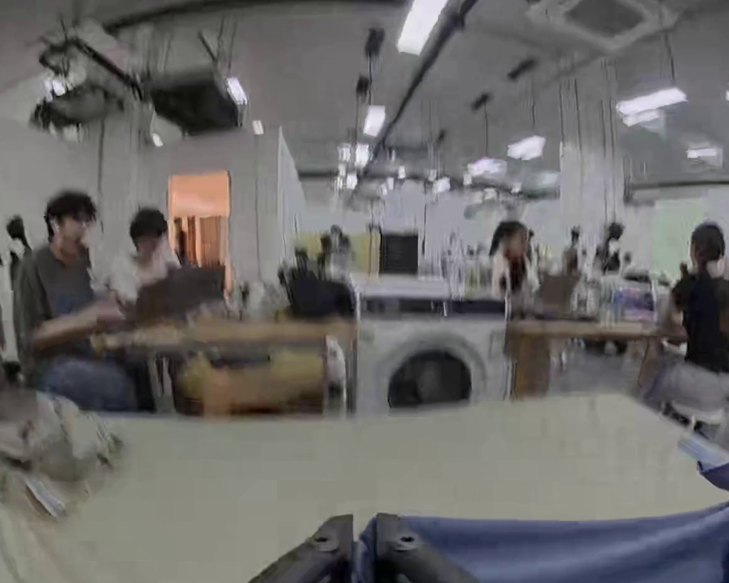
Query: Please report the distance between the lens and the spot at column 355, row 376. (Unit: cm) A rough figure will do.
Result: Around 129cm
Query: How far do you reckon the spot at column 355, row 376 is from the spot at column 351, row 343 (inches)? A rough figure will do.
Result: Around 5in
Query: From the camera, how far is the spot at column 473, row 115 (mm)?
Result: Around 8037mm
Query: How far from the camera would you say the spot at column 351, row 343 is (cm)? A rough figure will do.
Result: Around 130cm
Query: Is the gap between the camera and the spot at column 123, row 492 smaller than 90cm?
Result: Yes
